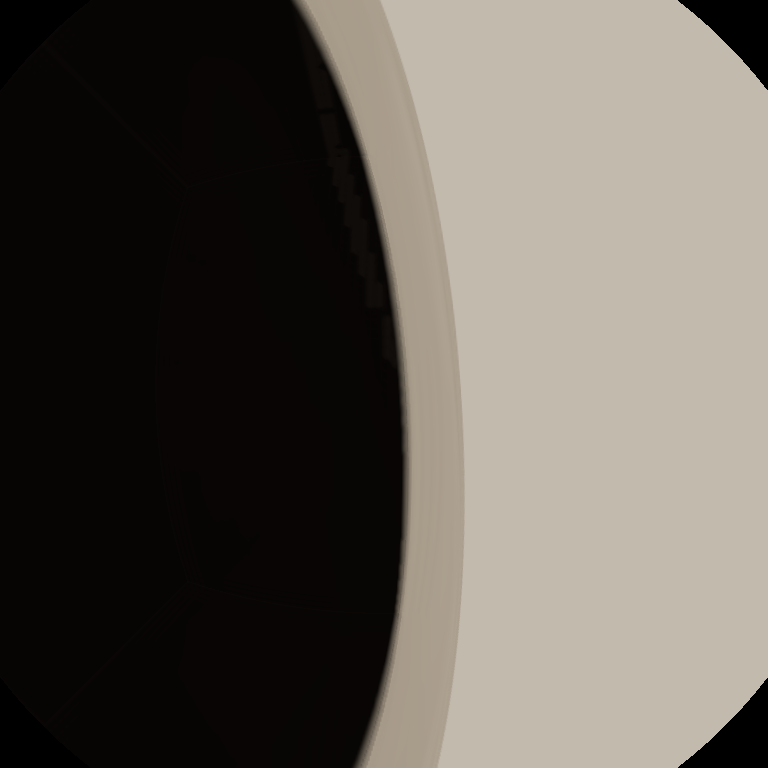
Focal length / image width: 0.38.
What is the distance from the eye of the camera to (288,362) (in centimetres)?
9.2

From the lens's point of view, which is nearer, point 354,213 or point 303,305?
point 303,305

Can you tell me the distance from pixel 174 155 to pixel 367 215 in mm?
176

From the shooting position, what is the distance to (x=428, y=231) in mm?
69

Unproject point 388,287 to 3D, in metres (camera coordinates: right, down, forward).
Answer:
(0.004, -0.084, 0.245)

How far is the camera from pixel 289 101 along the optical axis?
0.083 meters

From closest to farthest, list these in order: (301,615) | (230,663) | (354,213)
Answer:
1. (230,663)
2. (301,615)
3. (354,213)

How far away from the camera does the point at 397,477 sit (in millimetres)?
227

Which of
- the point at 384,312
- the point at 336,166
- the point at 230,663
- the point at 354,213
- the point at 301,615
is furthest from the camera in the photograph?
the point at 384,312

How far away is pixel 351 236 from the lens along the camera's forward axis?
0.521ft

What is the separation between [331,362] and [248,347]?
54 mm

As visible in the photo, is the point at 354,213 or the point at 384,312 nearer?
the point at 354,213

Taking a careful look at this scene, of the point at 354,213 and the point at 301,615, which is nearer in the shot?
the point at 301,615

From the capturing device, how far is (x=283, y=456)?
0.085m

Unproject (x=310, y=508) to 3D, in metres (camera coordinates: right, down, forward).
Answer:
(-0.027, 0.045, 0.096)

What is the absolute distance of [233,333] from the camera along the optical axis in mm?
67

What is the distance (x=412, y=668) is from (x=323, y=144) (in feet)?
0.627

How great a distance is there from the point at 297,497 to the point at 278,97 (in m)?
0.161

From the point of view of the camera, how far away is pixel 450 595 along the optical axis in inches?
3.00

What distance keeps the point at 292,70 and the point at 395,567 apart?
0.332 meters

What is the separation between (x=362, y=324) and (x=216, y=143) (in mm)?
127

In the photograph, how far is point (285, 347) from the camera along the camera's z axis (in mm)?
91

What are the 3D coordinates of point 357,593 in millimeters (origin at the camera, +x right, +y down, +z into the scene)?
(-14, 110, 125)
